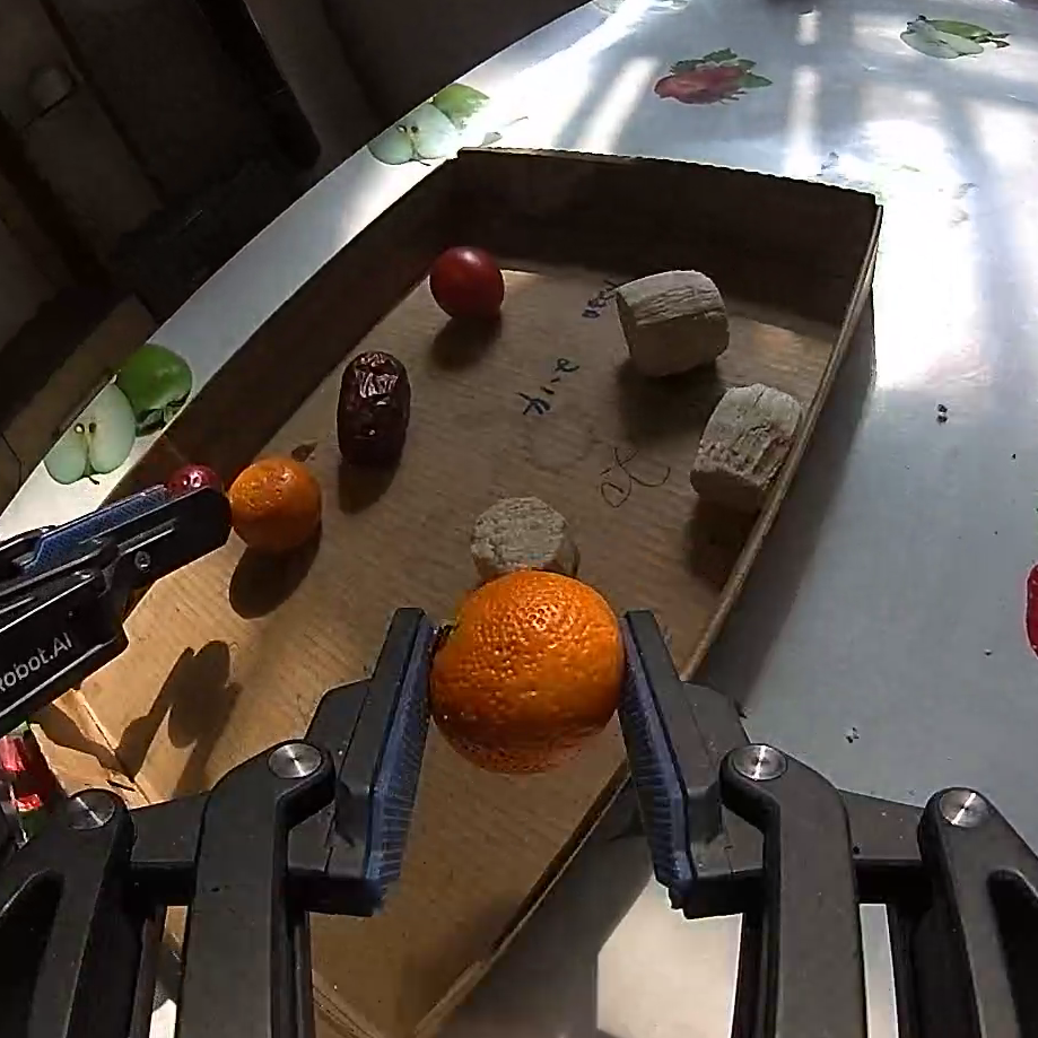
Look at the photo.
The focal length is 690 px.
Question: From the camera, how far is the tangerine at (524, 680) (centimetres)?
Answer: 10.4 cm

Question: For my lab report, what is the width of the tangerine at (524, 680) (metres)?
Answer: 0.030 m

